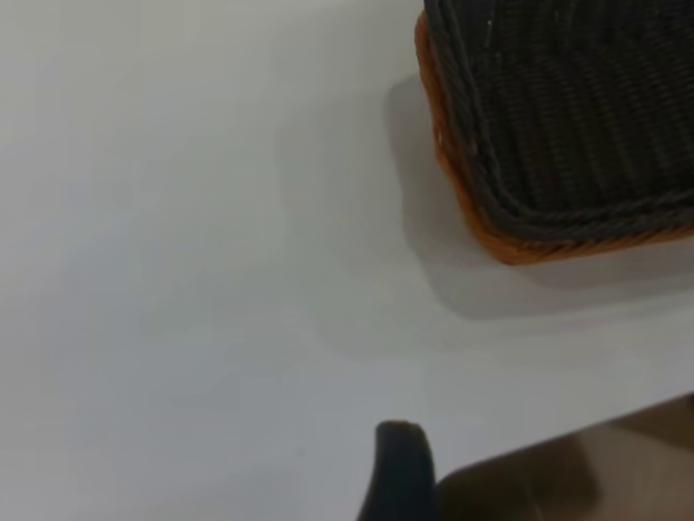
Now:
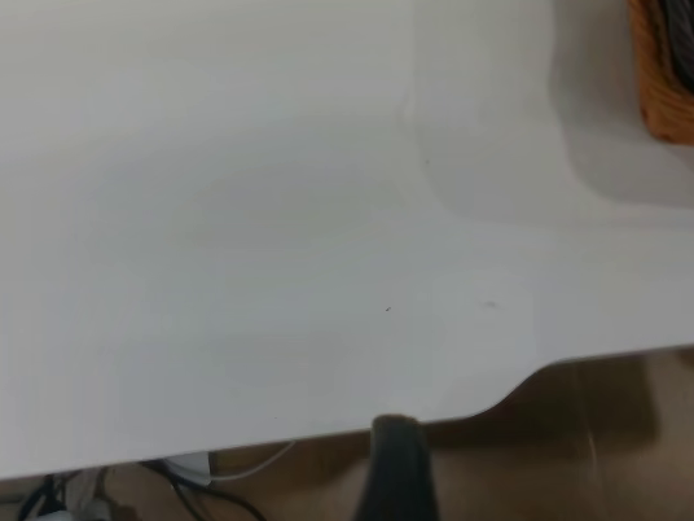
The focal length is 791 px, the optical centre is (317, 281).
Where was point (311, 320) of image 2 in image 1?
[230, 473]
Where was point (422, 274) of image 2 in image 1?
[322, 412]
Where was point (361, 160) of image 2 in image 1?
[253, 319]
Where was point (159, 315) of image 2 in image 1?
[90, 495]
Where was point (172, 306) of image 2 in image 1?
[101, 484]
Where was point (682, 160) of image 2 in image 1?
[523, 275]
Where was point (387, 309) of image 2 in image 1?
[296, 450]
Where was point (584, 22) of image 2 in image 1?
[421, 172]
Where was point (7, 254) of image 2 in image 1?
out of view
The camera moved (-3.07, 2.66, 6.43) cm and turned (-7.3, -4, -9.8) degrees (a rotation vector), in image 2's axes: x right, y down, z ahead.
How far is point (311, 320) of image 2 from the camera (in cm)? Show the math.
Same point in image 1: (230, 473)
Lens distortion: small
With the camera's turn undone = (230, 473) rotated by (7.3, 4, 9.8) degrees = (265, 356)
Disparity in x = 265 - 311 = -46 px
Pixels from centre = 265 - 317 = -52 px
Depth = (focal length * move right - pixels from centre * move ahead) / disparity = (791 * (-3.07) - (-52) * 6.43) / (-46) = (-2428.37 - (-334.36)) / (-46) = -2094.01 / (-46) = 45.5 cm
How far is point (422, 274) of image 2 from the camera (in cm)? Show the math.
Same point in image 1: (322, 412)
Lens distortion: small
With the camera's turn undone = (322, 412) rotated by (7.3, 4, 9.8) degrees = (363, 314)
Disparity in x = 363 - 422 = -59 px
Pixels from centre = 363 - 317 = 46 px
Depth = (focal length * move right - pixels from centre * move ahead) / disparity = (791 * (-3.07) - 46 * 6.43) / (-59) = (-2428.37 - 295.78) / (-59) = -2724.15 / (-59) = 46.2 cm
